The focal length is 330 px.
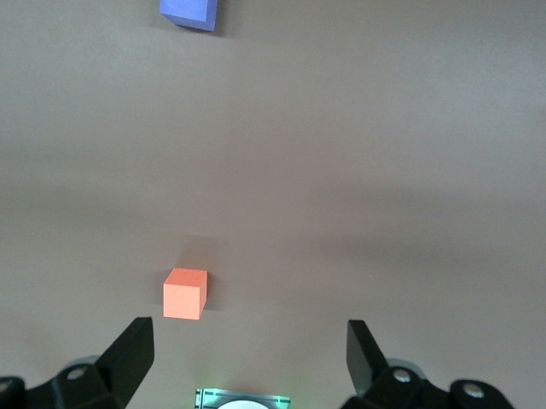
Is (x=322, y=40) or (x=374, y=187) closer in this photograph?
(x=322, y=40)

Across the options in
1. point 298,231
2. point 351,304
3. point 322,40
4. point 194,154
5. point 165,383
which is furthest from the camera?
point 165,383

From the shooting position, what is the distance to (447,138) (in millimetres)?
523

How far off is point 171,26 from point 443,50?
0.401 meters

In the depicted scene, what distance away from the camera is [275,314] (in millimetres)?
620

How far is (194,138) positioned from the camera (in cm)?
52.4

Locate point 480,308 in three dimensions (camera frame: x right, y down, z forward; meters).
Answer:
(0.385, 0.192, 0.612)

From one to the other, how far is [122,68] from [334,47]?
32.0 cm

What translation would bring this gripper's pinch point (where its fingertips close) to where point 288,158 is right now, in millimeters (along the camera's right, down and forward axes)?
(33, -137, 369)

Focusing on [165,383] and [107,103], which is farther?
[165,383]

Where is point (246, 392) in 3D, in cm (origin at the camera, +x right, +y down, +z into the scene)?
(-6.0, 38.6, 67.7)

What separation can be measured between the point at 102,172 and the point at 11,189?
0.528 ft

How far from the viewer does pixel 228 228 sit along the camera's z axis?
0.570 meters

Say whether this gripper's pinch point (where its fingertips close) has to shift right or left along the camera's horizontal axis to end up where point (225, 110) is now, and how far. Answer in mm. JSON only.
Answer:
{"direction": "left", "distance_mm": 66}

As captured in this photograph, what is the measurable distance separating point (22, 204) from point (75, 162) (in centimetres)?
12.7

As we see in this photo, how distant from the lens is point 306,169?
53.8 centimetres

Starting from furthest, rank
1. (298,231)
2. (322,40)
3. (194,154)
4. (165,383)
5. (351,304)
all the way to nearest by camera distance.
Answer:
(165,383), (351,304), (298,231), (194,154), (322,40)

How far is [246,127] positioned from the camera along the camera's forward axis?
20.42 inches

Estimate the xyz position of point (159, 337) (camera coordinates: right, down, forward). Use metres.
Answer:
(-0.225, 0.257, 0.638)

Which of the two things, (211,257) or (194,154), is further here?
(211,257)

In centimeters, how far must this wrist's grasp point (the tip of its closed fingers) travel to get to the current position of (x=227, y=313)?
48.4

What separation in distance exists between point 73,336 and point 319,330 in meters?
0.476

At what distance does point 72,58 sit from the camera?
489 millimetres

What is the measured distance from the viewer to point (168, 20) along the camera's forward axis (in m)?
0.475

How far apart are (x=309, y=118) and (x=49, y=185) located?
0.443 metres

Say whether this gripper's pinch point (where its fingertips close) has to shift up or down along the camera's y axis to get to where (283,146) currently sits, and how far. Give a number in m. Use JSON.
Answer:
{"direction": "up", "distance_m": 0.154}

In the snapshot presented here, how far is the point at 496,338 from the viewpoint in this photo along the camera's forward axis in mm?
631
